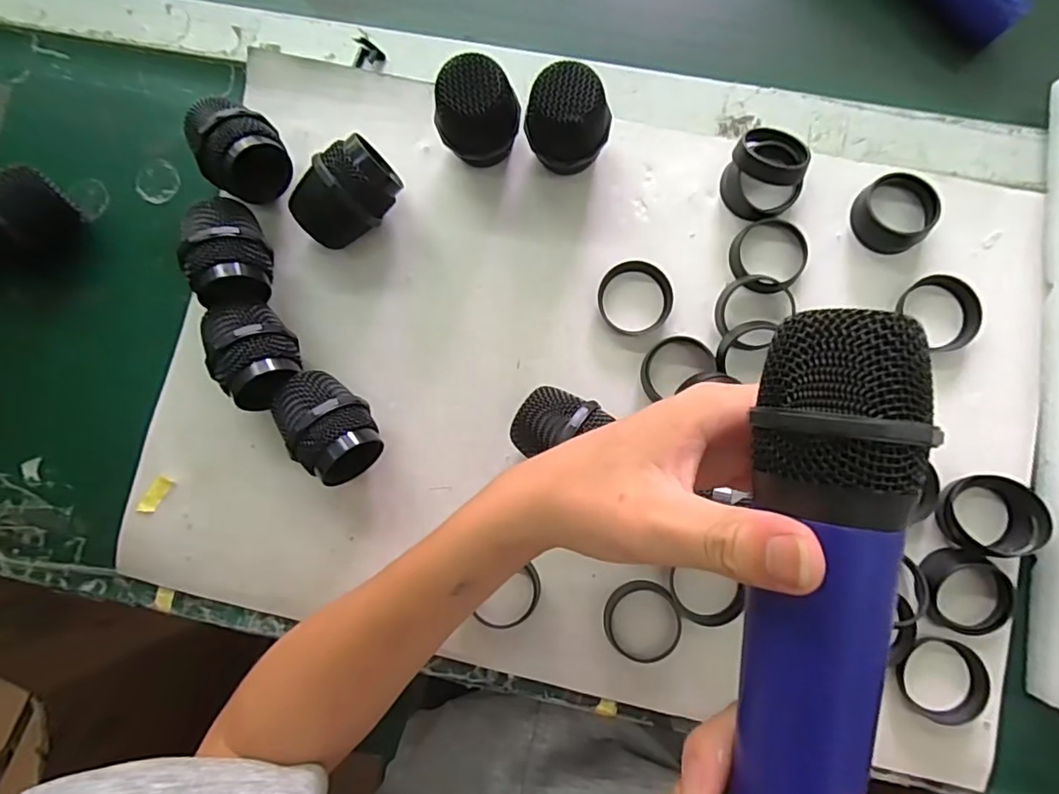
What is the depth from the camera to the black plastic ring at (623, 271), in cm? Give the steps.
Edges: (635, 259), (635, 336)
Real size across the view: about 4.6 cm
Apparent size = 336 - 259 = 77 px
Focal length: about 560 px
Depth = focal length * real size / apparent size = 560 * 4.6 / 77 = 33.5 cm
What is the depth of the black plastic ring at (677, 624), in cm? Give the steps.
Edges: (643, 579), (643, 664)
Real size across the view: about 4.8 cm
Apparent size = 664 - 579 = 85 px
Depth = focal length * real size / apparent size = 560 * 4.8 / 85 = 31.6 cm
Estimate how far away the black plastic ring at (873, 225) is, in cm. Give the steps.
Edges: (849, 213), (941, 213)
Real size across the view: about 5.3 cm
Apparent size = 941 - 849 = 92 px
Depth = focal length * real size / apparent size = 560 * 5.3 / 92 = 32.3 cm
